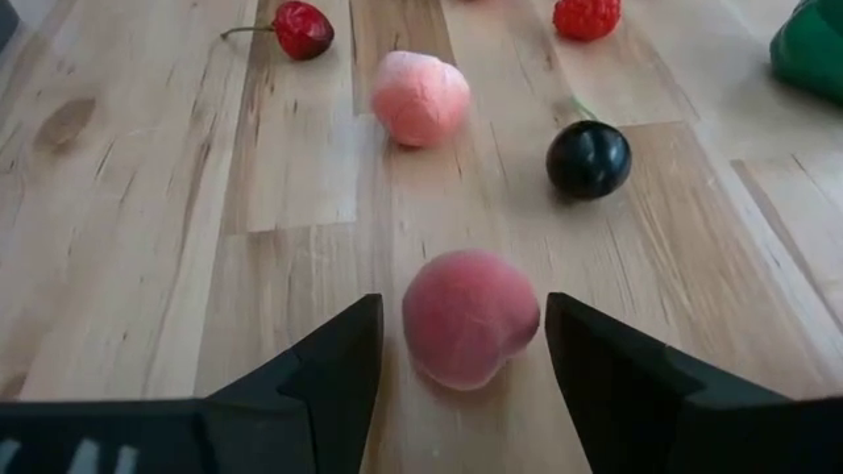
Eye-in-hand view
To push the cherry at 302,28 toward the pink peach, which side of the cherry at 302,28 does my hand go on, right or left, from the camera's view?
left
To widen the gap between the cherry at 302,28 and the dark ball by moving only the cherry at 302,28, should it be shoved right or left in the image?
left
If the dark ball were shoved to the left across the picture, would it head toward the edge or the middle?
the middle
Under the rule 'ignore the pink peach unless it is the nearer of it and the cherry at 302,28 to the lens', is the pink peach ignored?
no
With focus locked on the pink peach, does the cherry at 302,28 sit behind the focus or in front of the focus?
behind the focus
